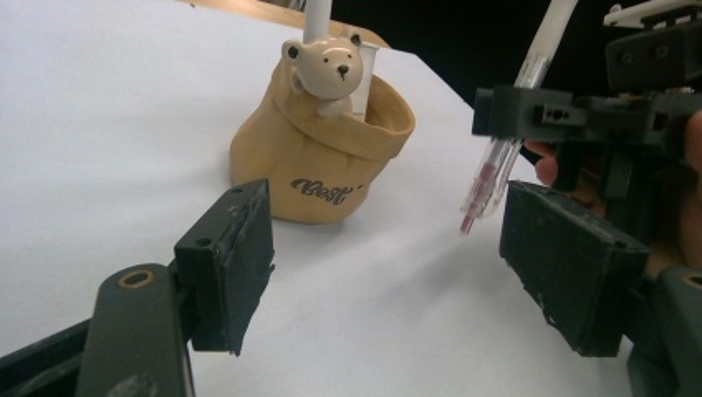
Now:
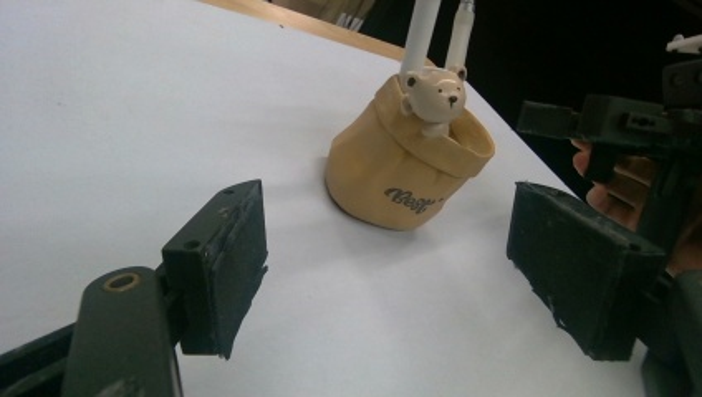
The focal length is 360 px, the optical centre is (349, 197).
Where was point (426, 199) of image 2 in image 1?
[341, 187]
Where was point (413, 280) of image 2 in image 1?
[337, 279]
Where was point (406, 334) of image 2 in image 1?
[324, 344]
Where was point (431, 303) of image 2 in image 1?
[358, 303]
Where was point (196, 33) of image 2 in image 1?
[72, 17]
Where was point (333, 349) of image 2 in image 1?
[224, 378]
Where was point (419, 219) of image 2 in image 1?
[341, 210]
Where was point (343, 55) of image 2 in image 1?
[270, 34]
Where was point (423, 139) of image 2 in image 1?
[321, 120]
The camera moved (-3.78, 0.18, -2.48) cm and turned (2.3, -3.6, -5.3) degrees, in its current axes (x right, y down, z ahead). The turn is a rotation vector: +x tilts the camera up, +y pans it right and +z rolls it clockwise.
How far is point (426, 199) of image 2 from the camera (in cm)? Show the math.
In image 1: (341, 187)
Lens distortion: small
Corrected for the turn = (341, 187) rotated by (-2.3, 3.6, 5.3) degrees = (364, 202)
Disparity in x = 364 − 426 = -62 px
Pixels from centre = 364 − 349 = 15 px
Depth = (focal length × move right − pixels from centre × move ahead) ÷ disparity = (360 × (-3.78) − 15 × (-2.48)) ÷ (-62) = (-1360.8 − (-37.2)) ÷ (-62) = -1323.6 ÷ (-62) = 21.3 cm
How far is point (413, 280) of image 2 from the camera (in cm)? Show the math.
In image 1: (337, 279)
Lens distortion: small
Corrected for the turn = (337, 279) rotated by (-2.3, 3.6, 5.3) degrees = (351, 294)
Disparity in x = 351 − 413 = -62 px
Pixels from centre = 351 − 349 = 2 px
Depth = (focal length × move right − pixels from centre × move ahead) ÷ disparity = (360 × (-3.78) − 2 × (-2.48)) ÷ (-62) = (-1360.8 − (-4.96)) ÷ (-62) = -1355.84 ÷ (-62) = 21.9 cm
